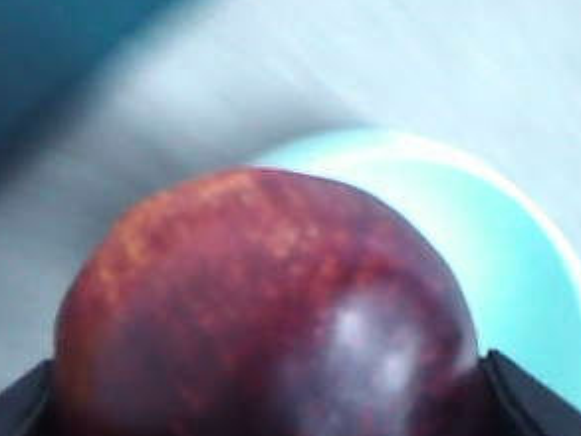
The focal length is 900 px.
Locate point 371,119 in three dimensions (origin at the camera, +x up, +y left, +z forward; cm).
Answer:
(3.4, -2.8, 31.3)

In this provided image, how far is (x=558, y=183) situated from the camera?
32.1 cm

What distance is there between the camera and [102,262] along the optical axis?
0.364ft

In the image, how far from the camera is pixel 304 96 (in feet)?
1.020

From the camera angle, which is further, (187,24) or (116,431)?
(187,24)

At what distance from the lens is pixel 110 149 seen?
0.966ft

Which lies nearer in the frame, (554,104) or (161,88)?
(161,88)

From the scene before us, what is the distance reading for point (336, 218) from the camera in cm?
10.7

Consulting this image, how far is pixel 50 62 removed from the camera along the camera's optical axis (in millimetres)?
294

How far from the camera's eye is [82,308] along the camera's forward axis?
10.8 centimetres

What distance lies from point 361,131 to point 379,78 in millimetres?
22

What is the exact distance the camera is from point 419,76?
1.052 feet

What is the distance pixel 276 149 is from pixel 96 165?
60mm

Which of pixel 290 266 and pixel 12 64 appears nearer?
pixel 290 266

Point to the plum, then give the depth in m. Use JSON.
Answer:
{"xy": [272, 403], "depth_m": 0.095}

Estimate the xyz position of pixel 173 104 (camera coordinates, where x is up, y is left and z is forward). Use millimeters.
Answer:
(39, 40, 302)

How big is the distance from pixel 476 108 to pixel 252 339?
0.242 m

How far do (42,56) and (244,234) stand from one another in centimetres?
21.3
